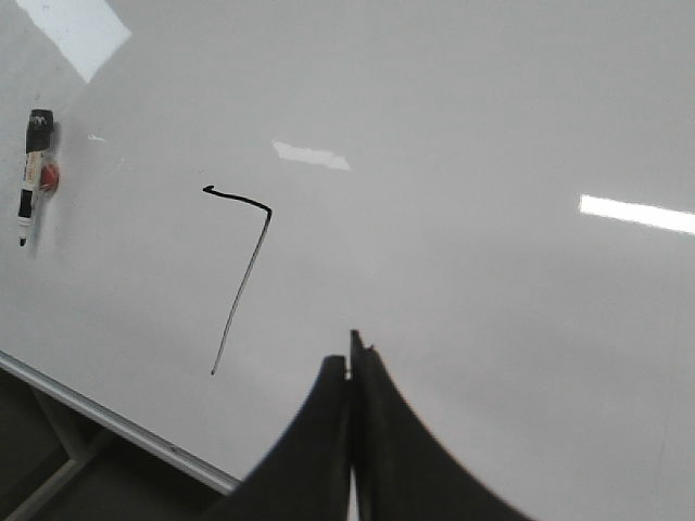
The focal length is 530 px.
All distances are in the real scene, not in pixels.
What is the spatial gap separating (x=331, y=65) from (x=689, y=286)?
0.961 ft

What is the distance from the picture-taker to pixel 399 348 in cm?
38.3

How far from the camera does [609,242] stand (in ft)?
1.074

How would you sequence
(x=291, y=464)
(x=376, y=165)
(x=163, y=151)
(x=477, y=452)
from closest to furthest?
1. (x=291, y=464)
2. (x=477, y=452)
3. (x=376, y=165)
4. (x=163, y=151)

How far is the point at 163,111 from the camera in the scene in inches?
19.91

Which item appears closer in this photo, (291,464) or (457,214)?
(291,464)

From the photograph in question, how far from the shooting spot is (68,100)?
0.556m

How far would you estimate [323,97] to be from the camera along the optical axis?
0.432 meters

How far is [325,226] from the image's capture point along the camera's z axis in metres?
0.425

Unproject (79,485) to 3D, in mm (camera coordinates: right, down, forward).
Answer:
(-570, 513, 1163)

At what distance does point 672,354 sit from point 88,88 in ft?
1.811

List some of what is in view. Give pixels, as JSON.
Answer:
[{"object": "stand leg", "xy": [75, 461]}]

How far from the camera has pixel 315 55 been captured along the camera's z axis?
0.437 meters

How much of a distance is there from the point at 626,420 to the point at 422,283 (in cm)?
14.7

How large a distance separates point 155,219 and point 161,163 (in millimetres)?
53

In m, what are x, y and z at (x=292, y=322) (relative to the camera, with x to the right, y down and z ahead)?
(-0.042, 0.061, 0.434)

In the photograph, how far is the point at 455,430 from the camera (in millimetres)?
360

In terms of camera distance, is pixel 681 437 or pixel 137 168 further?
pixel 137 168
